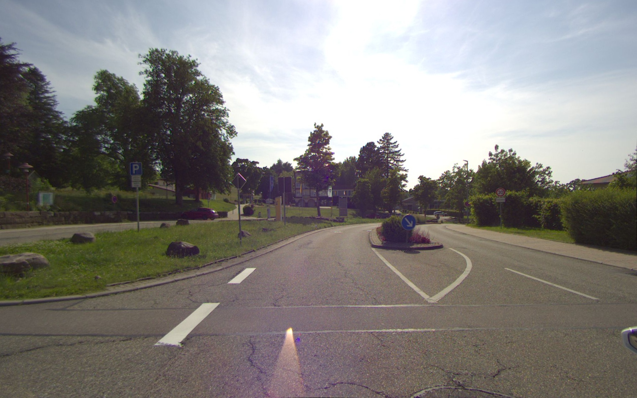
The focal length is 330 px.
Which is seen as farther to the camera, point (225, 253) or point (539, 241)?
point (539, 241)

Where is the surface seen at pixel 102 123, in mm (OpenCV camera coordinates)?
(-41328, -14085, 61799)

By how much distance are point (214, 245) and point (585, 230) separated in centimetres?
1438

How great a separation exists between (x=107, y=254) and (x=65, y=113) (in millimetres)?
71991

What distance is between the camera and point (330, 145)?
3732 cm

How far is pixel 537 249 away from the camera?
39.1 ft

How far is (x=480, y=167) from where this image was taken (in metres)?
38.3

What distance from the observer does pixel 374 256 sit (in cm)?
955

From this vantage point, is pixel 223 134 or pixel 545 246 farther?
pixel 223 134

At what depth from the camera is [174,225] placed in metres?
14.5

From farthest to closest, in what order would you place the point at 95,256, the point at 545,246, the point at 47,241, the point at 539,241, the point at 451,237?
the point at 451,237, the point at 539,241, the point at 545,246, the point at 47,241, the point at 95,256

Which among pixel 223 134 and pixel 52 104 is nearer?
pixel 223 134

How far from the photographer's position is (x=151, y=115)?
37758 millimetres

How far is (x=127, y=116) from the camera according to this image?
3941 centimetres

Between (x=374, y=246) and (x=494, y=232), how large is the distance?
11553 mm

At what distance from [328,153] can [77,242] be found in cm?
2785

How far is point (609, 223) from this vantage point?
12.0 meters

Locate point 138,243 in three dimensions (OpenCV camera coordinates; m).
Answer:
(-5.14, 1.15, 9.19)

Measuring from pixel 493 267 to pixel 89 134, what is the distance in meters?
67.8

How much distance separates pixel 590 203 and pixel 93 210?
3142 centimetres

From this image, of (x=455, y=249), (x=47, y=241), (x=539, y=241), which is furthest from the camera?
(x=539, y=241)

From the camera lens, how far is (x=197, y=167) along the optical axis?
45167mm

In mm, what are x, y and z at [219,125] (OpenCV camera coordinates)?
(-15266, -10917, 49125)
